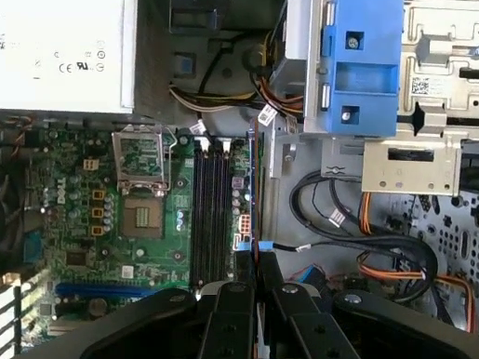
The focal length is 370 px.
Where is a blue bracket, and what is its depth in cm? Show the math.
Position in the image: (362, 45)
Endpoints: (327, 62), (399, 67)
Apparent size = √((399 − 327)² + (67 − 62)²) = 72 px
Actual size ≈ 4.2 cm
Depth = focal length × actual size ÷ apparent size = 370 × 4.2 ÷ 72 = 21.6 cm
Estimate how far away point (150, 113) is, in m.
0.28
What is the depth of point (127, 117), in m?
0.27
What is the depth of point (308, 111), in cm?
21.9
